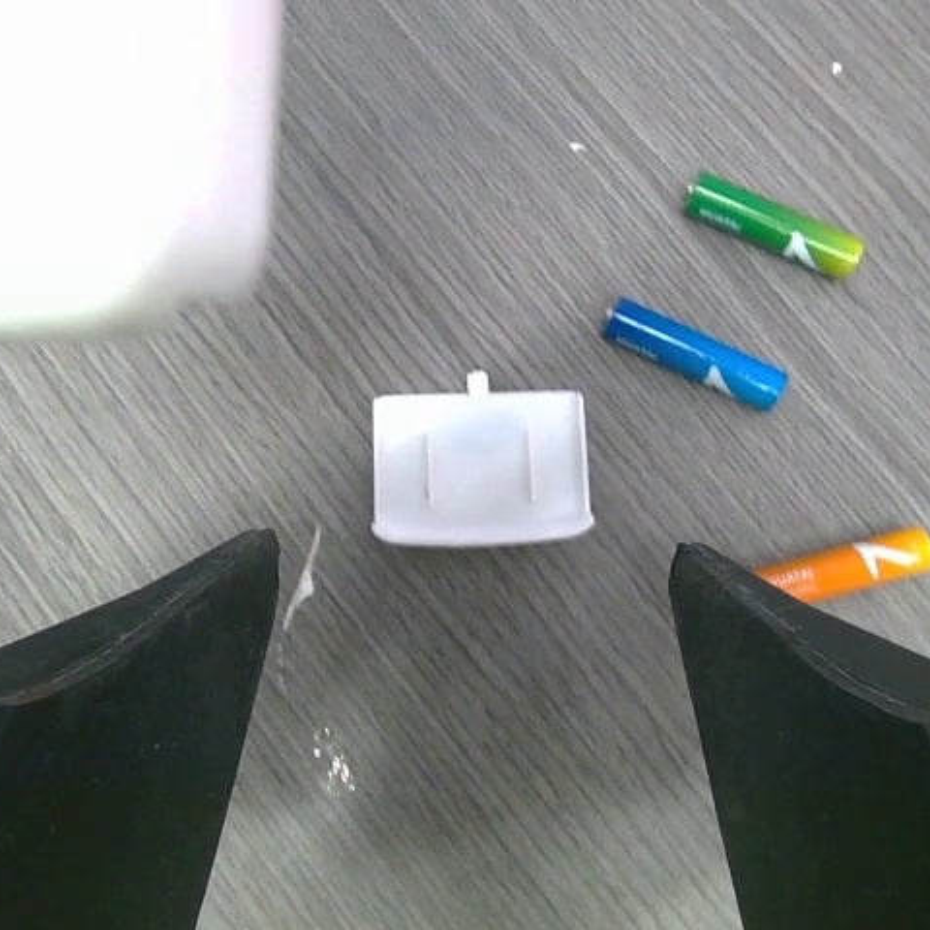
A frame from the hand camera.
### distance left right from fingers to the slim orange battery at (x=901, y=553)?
9.4 centimeters right.

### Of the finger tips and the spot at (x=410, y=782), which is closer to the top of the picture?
The finger tips are nearer the top of the picture than the spot at (x=410, y=782).

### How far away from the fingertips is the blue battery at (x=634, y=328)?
About 6.5 centimeters straight-line.

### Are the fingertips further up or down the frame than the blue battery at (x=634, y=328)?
In the frame, the fingertips appear further down.

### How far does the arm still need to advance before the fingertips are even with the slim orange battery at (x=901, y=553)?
Estimated 0.9 centimeters.

